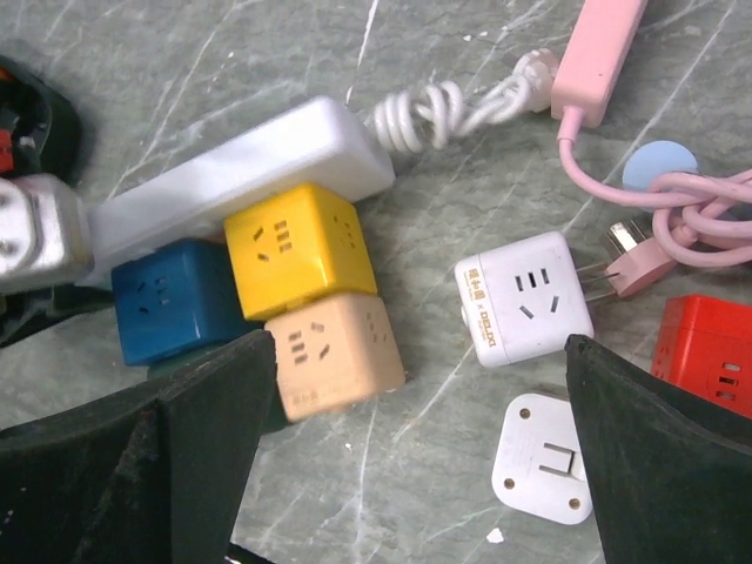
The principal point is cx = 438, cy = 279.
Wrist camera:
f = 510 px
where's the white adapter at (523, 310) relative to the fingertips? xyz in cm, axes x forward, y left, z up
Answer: [9.7, -4.7, 0.4]
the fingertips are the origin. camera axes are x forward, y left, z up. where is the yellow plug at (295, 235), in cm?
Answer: [12.0, 7.0, 4.2]
